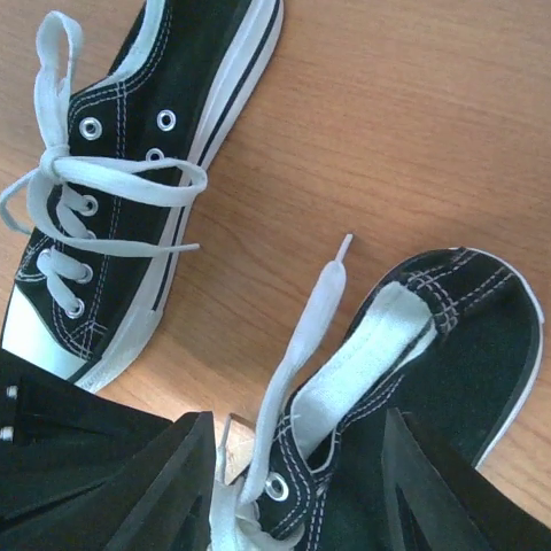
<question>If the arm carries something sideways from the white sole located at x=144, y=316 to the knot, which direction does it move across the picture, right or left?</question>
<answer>left</answer>
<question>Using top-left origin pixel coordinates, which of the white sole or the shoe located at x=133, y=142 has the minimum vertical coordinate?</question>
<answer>the shoe</answer>
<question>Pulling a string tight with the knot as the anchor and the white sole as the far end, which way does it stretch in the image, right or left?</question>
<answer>right</answer>
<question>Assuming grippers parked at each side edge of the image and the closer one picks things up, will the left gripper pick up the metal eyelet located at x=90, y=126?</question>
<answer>yes</answer>
